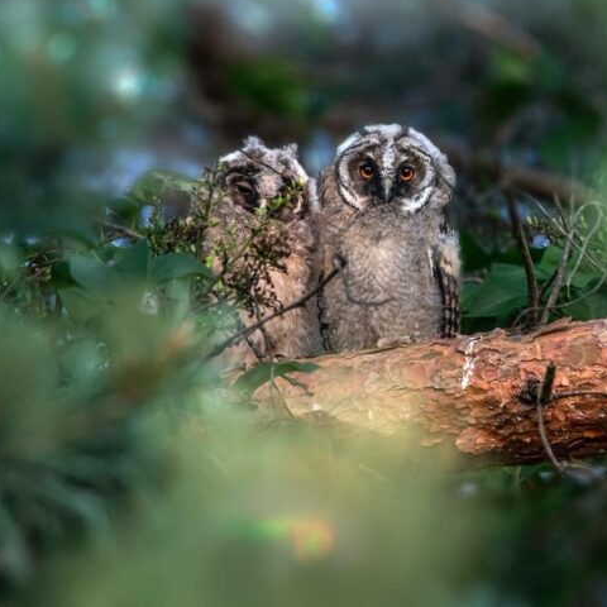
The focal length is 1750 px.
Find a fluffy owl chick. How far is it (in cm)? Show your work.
Location: (387, 242)
Edges: (385, 345), (387, 125)
Span in the image = √((387 - 385)² + (345 - 125)²) = 220 px
Physical span ≈ 26.9 cm
Depth = focal length × physical span / span in the image = 1750 × 26.9 / 220 = 214.0 cm
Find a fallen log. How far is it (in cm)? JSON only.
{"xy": [597, 382], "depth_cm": 168.5}
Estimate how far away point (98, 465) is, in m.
1.147
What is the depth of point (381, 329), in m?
2.118
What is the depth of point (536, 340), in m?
1.728
